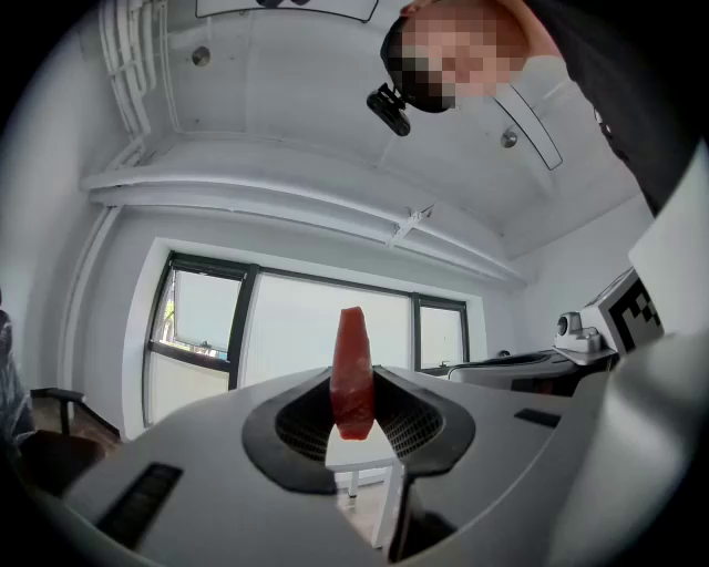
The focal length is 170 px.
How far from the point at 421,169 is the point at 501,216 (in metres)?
1.627

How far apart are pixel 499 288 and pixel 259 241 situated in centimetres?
297.6

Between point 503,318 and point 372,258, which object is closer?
point 372,258

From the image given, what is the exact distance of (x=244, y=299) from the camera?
3.976 ft

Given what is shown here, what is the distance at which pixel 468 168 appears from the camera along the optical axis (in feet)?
4.928

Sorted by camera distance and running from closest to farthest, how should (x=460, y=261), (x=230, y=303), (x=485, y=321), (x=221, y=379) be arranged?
(x=221, y=379) → (x=230, y=303) → (x=460, y=261) → (x=485, y=321)

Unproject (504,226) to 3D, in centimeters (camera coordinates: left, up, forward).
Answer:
(-257.4, 100.7, 223.0)

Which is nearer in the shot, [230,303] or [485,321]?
[230,303]

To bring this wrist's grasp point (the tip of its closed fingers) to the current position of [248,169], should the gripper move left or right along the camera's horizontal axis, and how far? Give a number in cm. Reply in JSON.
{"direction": "left", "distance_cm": 59.7}

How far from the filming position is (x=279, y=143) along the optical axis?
1.375 m

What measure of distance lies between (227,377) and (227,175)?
1.423 meters

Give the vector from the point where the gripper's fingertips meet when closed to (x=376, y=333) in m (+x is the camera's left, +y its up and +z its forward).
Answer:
(-0.196, -0.428, 1.476)

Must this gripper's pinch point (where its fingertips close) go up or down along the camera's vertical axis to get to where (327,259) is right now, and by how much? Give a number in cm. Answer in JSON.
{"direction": "up", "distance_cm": 24.8}

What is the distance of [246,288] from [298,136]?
64.12 inches

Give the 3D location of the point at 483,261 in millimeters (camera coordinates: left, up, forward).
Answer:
(-1341, 239, 1491)

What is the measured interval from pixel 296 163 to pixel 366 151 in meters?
0.749

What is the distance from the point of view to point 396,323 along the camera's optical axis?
5.543 ft

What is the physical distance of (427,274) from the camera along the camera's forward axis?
1.571 m

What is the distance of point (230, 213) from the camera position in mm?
1039

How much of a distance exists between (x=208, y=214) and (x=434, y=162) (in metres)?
2.264

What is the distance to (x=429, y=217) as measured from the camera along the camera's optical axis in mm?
1076

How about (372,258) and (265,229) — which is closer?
(265,229)

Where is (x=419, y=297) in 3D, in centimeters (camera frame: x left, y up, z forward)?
(-70.6, -14.0, 177.0)

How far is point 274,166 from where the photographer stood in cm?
127.0

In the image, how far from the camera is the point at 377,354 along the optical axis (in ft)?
5.012

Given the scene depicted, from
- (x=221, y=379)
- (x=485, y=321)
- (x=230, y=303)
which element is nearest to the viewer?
(x=221, y=379)

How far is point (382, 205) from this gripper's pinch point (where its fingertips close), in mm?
1012
